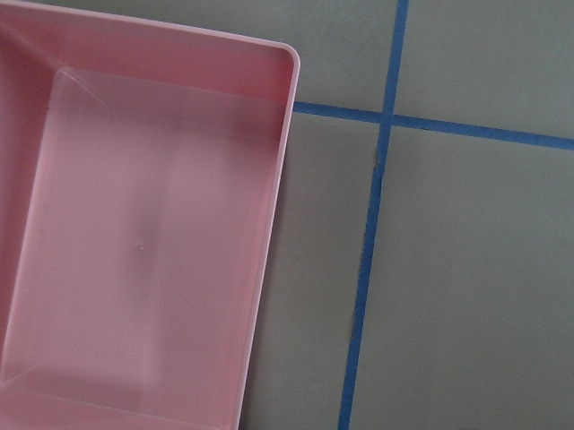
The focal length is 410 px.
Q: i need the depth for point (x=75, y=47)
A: It's roughly 343 mm from the lens.
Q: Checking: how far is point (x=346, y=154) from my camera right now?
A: It's about 384 mm away.
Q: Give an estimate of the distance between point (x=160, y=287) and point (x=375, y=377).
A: approx 213 mm
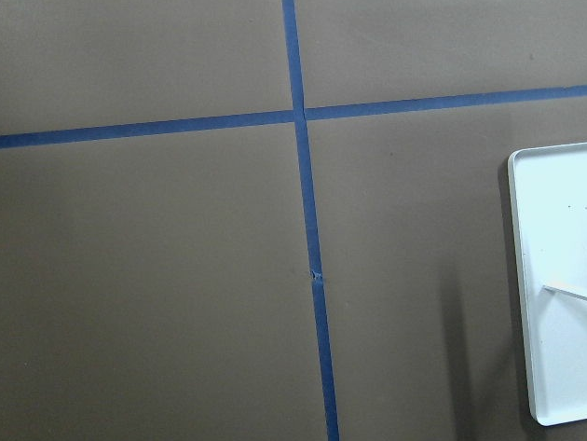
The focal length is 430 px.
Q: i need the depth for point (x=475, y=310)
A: It's roughly 374 mm from the lens.
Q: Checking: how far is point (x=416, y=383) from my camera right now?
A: It's about 371 mm away.
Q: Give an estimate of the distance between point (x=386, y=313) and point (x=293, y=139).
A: approx 166 mm
